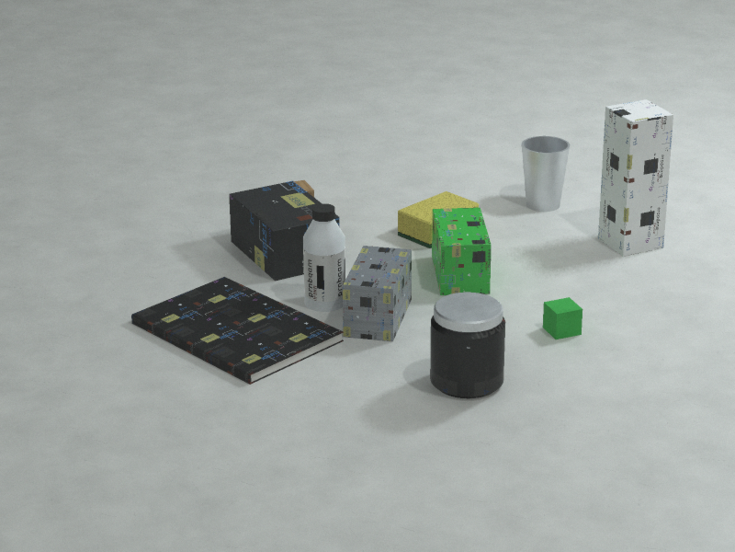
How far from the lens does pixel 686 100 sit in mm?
2996

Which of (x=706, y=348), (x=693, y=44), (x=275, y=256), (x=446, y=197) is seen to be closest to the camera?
(x=706, y=348)

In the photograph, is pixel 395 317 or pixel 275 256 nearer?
pixel 395 317

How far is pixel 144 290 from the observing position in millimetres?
2330

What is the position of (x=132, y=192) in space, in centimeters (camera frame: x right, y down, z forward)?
(-36.0, -12.8, 263.8)

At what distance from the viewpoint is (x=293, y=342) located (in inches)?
85.07

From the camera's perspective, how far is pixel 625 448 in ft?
6.404

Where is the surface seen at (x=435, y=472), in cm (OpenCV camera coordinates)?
(7.5, 21.8, 190.9)

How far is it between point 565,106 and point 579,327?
2.818ft

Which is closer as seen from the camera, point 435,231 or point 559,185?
point 435,231

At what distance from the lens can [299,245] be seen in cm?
234.8

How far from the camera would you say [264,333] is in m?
2.184

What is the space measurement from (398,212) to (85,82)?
0.881 m

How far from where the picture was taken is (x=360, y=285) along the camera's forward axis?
216.7 cm

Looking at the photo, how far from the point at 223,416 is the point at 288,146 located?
0.872 meters

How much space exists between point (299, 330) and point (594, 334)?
0.379 m

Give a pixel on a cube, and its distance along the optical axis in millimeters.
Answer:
(562,318), 2182 millimeters

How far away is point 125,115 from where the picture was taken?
2947 millimetres

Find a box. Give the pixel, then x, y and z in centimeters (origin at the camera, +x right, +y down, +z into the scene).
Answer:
(273, 226), at (-12.8, -6.7, 233.2)
